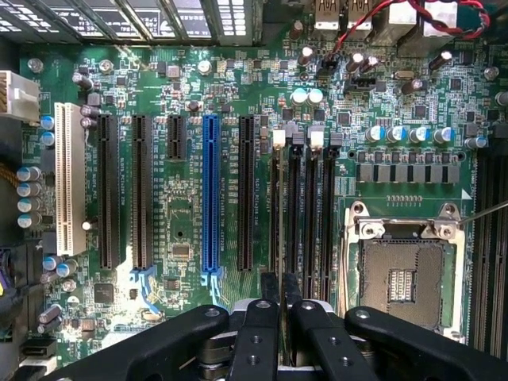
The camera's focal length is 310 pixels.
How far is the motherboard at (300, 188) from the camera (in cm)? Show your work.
Real size ≈ 26.4 cm
Edge pixels: (37, 204), (475, 178)
Size in pixels = √((475 − 37)² + (204 − 178)²) = 439 px
Depth = focal length × real size / size in pixels = 310 × 26.4 / 439 = 18.6 cm
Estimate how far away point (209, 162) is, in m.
0.181
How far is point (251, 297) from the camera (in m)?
0.190
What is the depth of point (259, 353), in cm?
7.9
